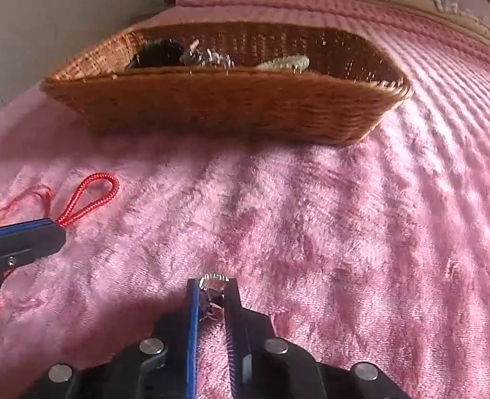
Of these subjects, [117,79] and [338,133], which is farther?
[338,133]

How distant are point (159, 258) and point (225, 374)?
6.9cm

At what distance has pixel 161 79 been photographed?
170 millimetres

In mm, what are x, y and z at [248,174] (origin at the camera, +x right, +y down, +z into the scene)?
(3, -16, 193)

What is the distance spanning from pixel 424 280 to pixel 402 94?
114 mm

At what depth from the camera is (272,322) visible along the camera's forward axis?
124 mm

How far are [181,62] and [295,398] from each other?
0.252m

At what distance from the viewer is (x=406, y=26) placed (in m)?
0.719

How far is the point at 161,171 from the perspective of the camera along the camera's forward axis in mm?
197

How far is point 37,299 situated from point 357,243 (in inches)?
7.10

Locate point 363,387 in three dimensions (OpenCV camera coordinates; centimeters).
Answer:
(3.2, 4.7, 6.1)

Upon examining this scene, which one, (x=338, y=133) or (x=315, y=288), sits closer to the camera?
(x=315, y=288)

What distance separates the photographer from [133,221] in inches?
6.49

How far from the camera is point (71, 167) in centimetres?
20.1

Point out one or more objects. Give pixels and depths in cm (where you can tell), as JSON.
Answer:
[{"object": "wicker basket", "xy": [228, 108], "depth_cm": 19.5}, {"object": "small silver ring", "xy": [213, 280]}]

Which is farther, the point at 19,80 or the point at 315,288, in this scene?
the point at 19,80

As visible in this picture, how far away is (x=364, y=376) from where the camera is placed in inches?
2.55

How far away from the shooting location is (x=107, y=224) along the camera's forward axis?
163 millimetres
